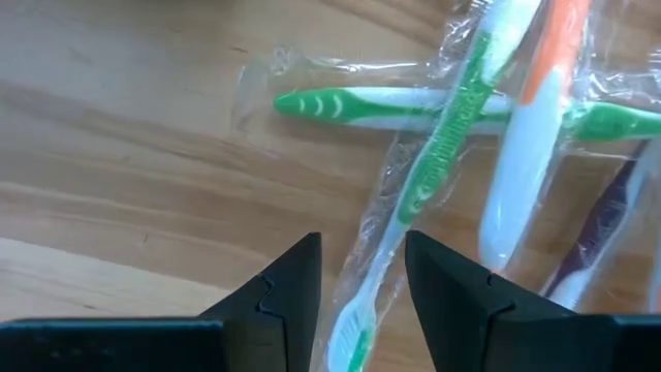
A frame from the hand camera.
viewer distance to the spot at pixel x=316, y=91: 112 millimetres
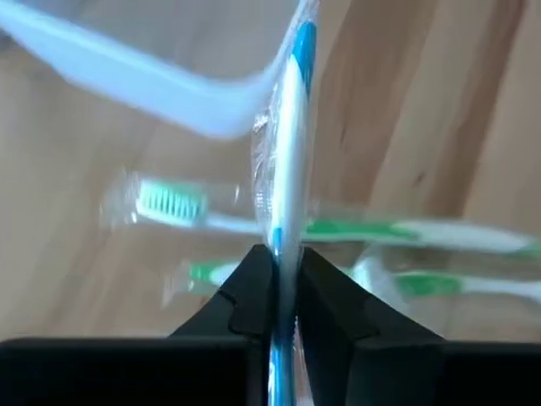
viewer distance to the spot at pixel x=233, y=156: 196 millimetres
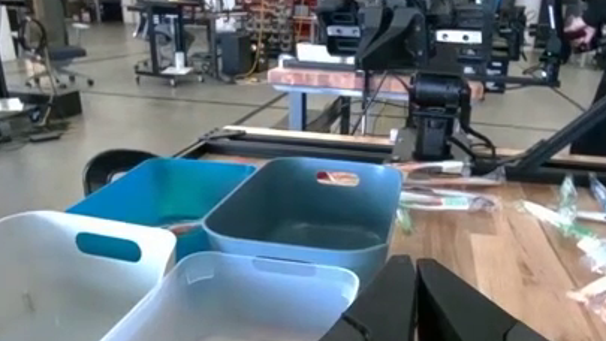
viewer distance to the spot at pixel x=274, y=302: 383 millimetres
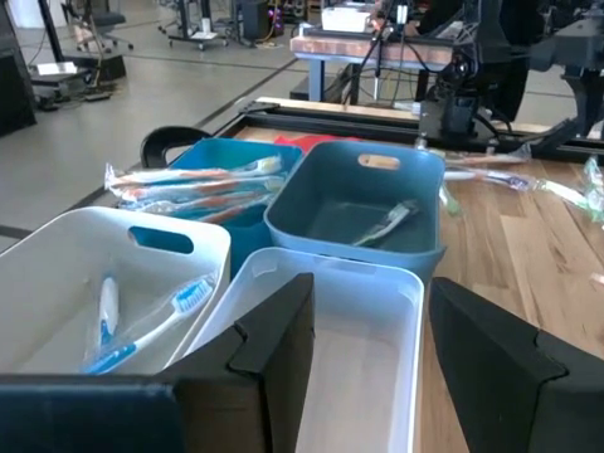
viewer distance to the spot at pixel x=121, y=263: 348 millimetres
